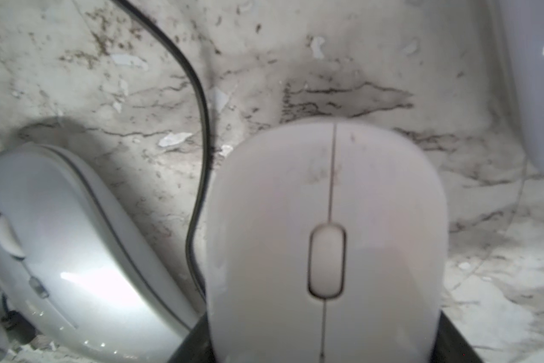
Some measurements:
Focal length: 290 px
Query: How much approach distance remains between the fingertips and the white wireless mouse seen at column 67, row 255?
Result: 0.8 centimetres
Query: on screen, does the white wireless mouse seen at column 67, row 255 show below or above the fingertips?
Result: above
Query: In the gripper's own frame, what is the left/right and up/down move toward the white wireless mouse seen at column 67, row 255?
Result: left by 8.3 centimetres, then up by 1.7 centimetres
